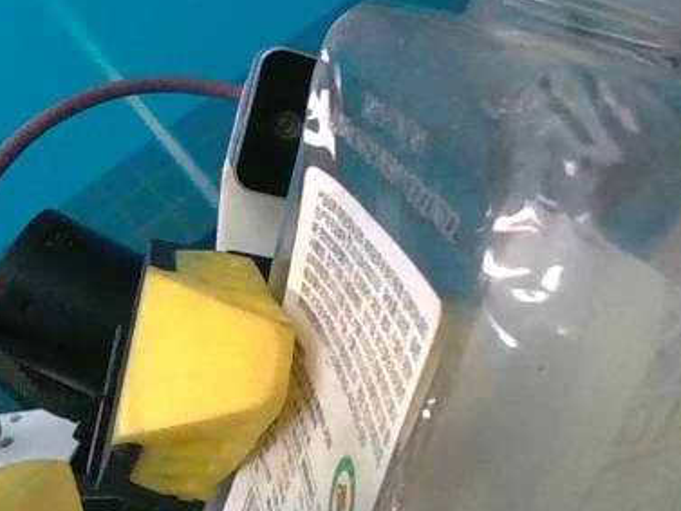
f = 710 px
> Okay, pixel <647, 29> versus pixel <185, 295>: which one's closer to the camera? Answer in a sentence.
Pixel <647, 29> is the nearer one.
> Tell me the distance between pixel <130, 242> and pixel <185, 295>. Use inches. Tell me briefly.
About 24.8 in apart.
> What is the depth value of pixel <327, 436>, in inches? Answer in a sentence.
The depth is 4.5 in.
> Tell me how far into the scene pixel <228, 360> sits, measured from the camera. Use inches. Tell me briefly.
Around 4.9 in.
